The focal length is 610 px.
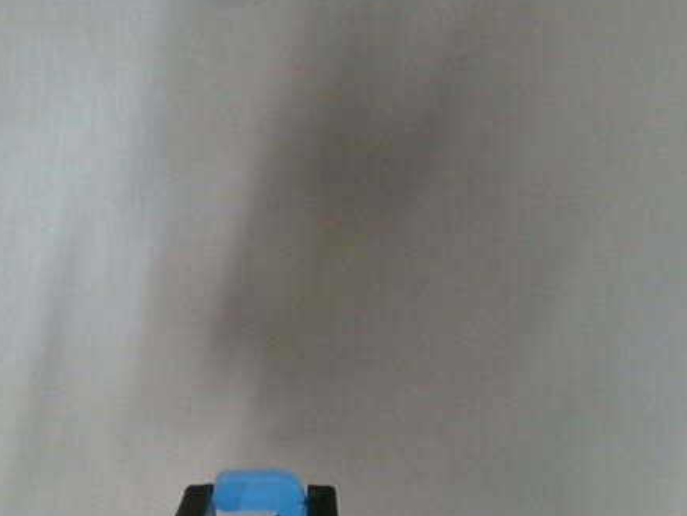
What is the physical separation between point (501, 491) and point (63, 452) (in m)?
0.179

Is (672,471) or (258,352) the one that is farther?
(672,471)

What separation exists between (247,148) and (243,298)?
0.176ft

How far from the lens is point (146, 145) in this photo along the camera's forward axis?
203mm

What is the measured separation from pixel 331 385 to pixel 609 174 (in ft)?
0.435

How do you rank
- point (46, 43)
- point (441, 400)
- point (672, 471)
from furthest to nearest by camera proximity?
1. point (672, 471)
2. point (441, 400)
3. point (46, 43)

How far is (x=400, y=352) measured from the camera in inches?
9.32

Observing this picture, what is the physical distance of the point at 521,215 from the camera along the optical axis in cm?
23.6

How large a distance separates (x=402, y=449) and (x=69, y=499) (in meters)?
0.132

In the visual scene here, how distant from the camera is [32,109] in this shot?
193 mm

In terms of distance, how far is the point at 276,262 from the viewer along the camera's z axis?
0.220 metres

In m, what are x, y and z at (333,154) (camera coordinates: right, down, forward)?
(-0.004, -0.036, 0.217)

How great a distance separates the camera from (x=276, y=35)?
205 mm

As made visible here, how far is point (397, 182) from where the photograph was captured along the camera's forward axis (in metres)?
0.224

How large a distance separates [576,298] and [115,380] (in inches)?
7.13

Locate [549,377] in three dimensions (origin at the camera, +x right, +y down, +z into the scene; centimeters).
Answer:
(8.4, 4.9, 25.2)

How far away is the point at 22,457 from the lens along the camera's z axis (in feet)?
0.702

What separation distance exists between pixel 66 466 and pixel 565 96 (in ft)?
0.757

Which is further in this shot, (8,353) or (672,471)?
(672,471)

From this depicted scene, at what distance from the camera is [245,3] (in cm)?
20.1

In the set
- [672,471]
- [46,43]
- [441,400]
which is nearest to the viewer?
[46,43]

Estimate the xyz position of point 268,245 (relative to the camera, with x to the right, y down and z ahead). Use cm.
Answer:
(-2.7, -0.4, 21.8)
